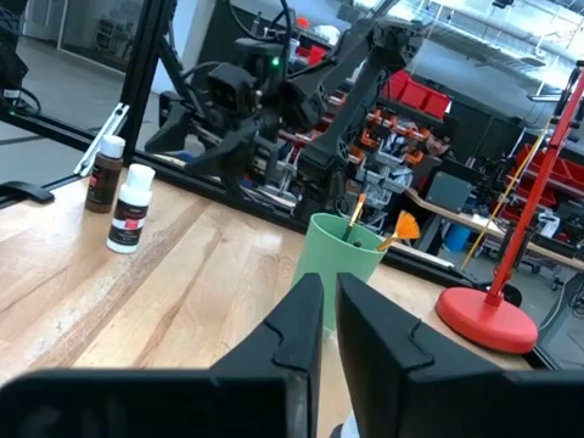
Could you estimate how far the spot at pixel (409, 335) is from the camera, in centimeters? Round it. 7 cm
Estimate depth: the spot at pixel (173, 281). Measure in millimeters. 431 mm
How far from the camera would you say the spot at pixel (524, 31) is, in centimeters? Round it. 427 cm
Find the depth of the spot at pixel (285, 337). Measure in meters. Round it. 0.07 m
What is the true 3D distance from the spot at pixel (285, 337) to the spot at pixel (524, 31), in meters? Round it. 5.31 m
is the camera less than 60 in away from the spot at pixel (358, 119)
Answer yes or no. yes
